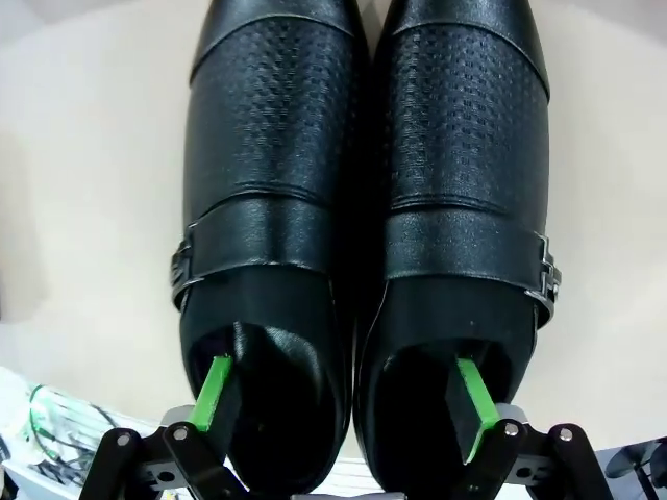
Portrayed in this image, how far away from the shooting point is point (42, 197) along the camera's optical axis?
20.3 cm

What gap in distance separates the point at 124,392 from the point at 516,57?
0.329 metres

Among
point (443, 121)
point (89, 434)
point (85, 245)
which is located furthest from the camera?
point (89, 434)

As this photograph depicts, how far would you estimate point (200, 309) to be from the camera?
4.79 inches

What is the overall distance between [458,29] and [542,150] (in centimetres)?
5.7

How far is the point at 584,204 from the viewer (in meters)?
0.176

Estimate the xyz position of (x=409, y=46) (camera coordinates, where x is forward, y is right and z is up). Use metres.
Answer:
(0.121, 0.027, 0.077)

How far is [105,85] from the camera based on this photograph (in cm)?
17.5

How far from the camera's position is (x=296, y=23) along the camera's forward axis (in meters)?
0.119

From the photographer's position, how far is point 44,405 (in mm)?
468

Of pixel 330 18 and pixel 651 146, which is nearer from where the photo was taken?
pixel 330 18

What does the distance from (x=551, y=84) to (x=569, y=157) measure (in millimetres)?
40

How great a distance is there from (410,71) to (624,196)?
0.153m

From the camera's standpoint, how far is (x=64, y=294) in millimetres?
229

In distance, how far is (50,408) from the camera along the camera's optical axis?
477 mm

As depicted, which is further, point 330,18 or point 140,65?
point 140,65

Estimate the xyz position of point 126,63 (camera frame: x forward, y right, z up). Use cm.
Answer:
(17.0, -11.7, 11.0)

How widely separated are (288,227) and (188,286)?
45mm

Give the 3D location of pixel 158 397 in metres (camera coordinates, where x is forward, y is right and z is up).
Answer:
(0.251, -0.133, -0.106)

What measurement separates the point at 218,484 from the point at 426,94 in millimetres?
131

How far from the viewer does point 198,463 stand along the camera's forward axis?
7.8 centimetres

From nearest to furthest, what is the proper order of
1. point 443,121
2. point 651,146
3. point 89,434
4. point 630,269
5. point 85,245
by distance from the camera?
point 443,121
point 651,146
point 630,269
point 85,245
point 89,434

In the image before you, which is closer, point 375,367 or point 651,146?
point 375,367
